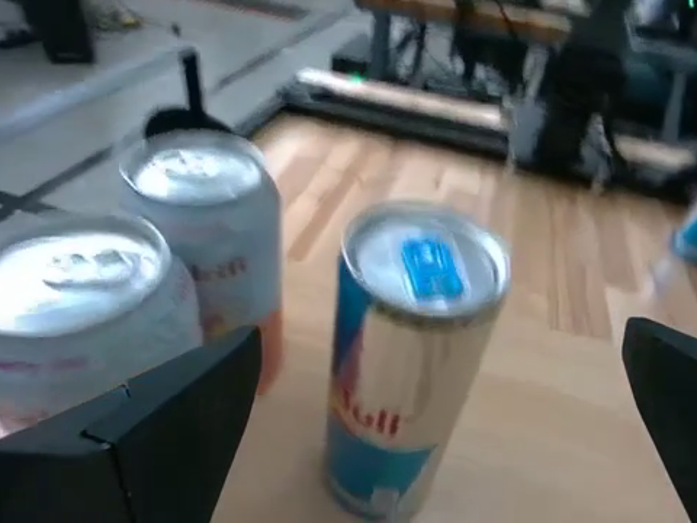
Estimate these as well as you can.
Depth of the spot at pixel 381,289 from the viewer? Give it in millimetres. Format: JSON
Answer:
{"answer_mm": 132}
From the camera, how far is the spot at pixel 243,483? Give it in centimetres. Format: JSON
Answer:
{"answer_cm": 22.2}
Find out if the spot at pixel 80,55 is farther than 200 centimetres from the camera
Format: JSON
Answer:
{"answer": true}
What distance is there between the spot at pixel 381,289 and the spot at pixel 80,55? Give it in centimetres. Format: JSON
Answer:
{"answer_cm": 363.1}
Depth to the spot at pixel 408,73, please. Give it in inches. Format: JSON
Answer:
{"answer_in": 100.4}
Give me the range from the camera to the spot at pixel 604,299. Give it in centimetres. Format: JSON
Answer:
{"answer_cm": 40.7}
